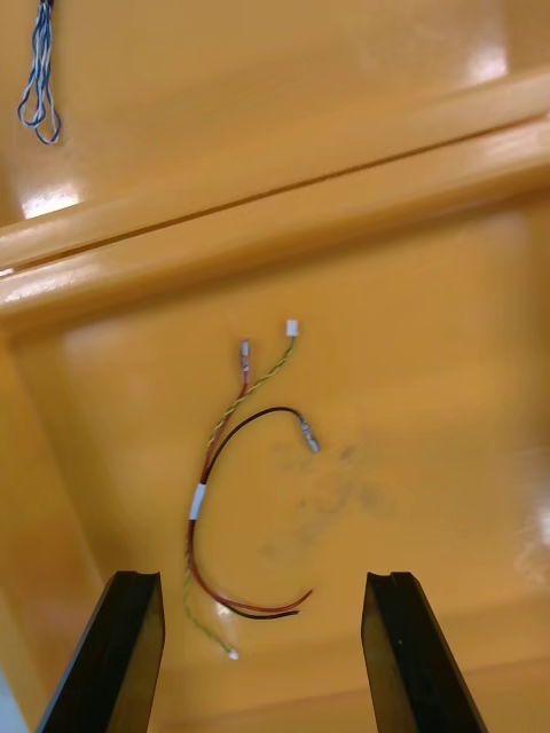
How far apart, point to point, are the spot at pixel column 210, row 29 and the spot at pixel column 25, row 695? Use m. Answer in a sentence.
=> My estimate is 0.325 m.
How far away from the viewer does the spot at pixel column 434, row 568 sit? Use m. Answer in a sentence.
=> The spot at pixel column 434, row 568 sits about 0.259 m away.
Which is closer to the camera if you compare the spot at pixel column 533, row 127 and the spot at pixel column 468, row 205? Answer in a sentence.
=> Pretty sure it's the spot at pixel column 533, row 127.
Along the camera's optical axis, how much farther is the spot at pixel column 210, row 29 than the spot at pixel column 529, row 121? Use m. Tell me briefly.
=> Roughly 0.055 m farther from the camera.
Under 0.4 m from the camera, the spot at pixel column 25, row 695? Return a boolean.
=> true
